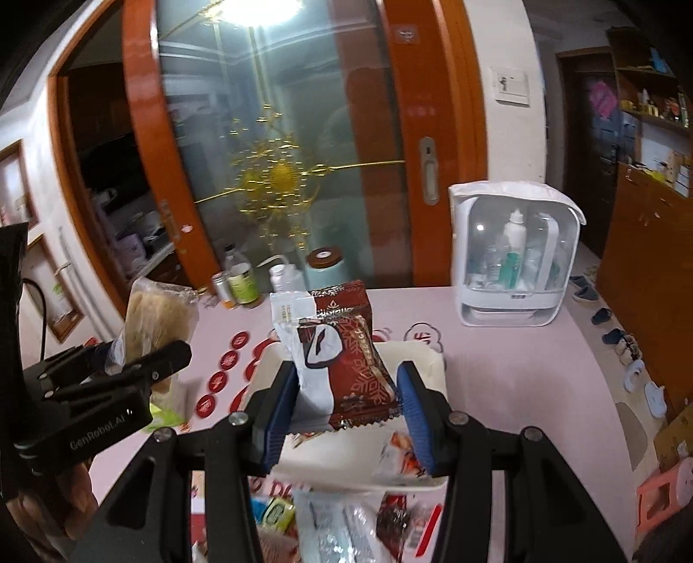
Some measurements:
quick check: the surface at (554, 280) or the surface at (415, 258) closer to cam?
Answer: the surface at (554, 280)
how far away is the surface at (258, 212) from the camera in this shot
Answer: 68 centimetres
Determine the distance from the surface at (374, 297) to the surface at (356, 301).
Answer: 55 centimetres
